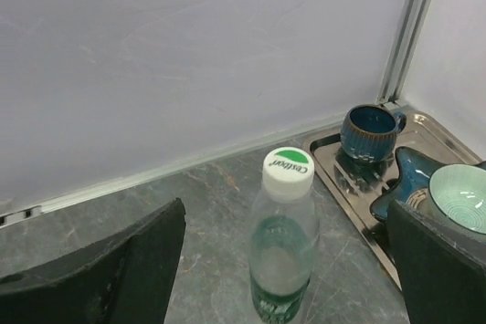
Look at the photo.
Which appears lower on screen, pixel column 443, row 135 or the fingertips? the fingertips
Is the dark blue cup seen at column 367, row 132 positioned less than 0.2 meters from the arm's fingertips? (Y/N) N
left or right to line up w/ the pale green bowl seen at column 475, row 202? right
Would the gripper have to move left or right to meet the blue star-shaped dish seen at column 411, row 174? right
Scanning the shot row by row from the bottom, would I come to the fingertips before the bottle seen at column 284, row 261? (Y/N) N
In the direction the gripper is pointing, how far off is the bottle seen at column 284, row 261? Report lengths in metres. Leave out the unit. 0.029
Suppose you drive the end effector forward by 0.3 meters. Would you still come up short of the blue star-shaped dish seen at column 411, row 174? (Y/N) N
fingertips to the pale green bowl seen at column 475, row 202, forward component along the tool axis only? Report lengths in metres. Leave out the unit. 0.169
